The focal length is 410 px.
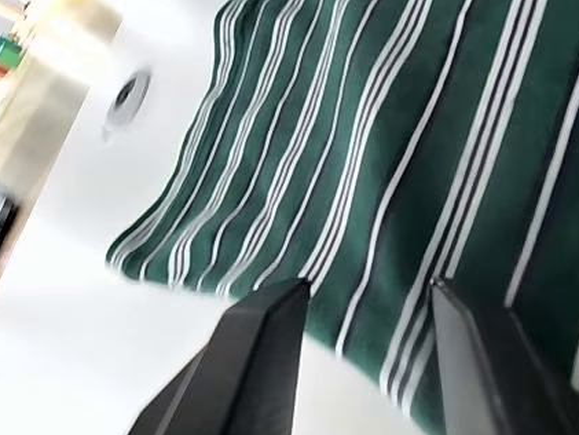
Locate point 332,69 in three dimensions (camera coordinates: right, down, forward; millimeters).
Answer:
(18, -59, 171)

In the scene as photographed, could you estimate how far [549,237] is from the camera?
83 millimetres

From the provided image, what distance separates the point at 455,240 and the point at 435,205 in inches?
0.46

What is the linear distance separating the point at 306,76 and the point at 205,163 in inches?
2.71

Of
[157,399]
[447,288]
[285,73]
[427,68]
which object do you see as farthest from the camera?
[285,73]

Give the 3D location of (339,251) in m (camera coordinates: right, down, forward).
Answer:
(0.015, 0.010, 0.125)

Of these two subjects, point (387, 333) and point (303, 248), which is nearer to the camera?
point (387, 333)

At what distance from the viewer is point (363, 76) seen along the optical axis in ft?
0.48

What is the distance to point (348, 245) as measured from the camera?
12.1 cm

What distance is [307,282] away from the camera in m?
0.09

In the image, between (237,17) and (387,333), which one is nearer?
(387,333)

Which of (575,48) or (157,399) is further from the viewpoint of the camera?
(575,48)

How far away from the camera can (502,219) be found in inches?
3.62

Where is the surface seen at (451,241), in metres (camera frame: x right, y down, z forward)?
(0.040, 0.006, 0.099)

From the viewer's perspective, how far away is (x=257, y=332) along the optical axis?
7.1 centimetres

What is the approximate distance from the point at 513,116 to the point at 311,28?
0.12m

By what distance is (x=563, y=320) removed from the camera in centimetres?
7.7

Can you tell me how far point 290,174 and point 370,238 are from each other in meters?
0.06

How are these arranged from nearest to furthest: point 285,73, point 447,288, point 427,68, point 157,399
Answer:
1. point 157,399
2. point 447,288
3. point 427,68
4. point 285,73

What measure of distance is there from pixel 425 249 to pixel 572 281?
3.5 centimetres

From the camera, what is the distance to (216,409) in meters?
0.06

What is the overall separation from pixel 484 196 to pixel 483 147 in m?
0.01

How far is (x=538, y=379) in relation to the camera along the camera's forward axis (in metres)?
0.06
